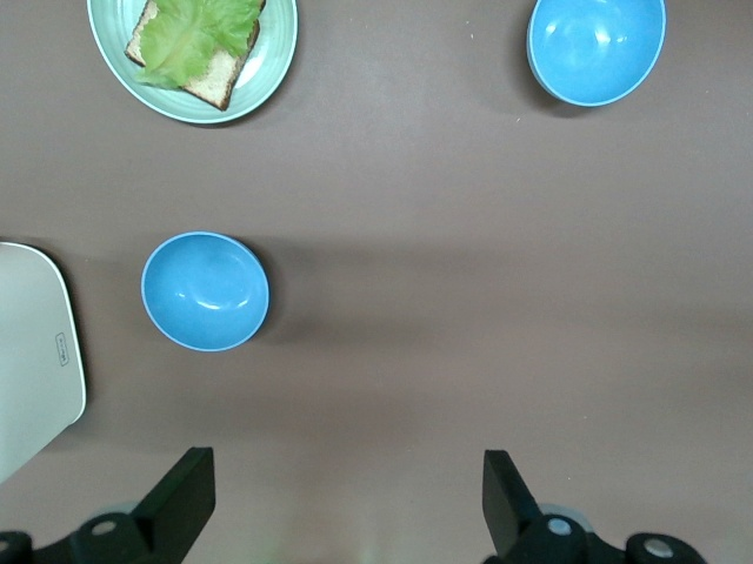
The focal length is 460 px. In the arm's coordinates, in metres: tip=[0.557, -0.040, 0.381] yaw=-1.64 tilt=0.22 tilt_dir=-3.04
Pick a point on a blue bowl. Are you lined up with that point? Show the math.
Blue bowl: at (205, 287)
Spot straight below the gripper: (358, 241)
Error right in the picture ≈ -0.184 m
Error up in the picture ≈ -0.050 m
Picture right, in the arm's axes = (cos(yaw), sin(yaw)) = (cos(-1.64), sin(-1.64)) = (-0.069, -0.998)
Picture up, in the arm's axes = (-sin(yaw), cos(yaw)) = (0.998, -0.069)
Move = error right × picture right + error up × picture up = -0.184 × (-0.069, -0.998) + (-0.050) × (0.998, -0.069) = (-0.037, 0.187) m
New position = tip + move = (0.557, -0.040) + (-0.037, 0.187) = (0.520, 0.147) m
Distance to move = √((-0.037)² + 0.187²) = 0.191 m
Lined up (within 0.02 m)? 0.191 ≥ 0.02, so no
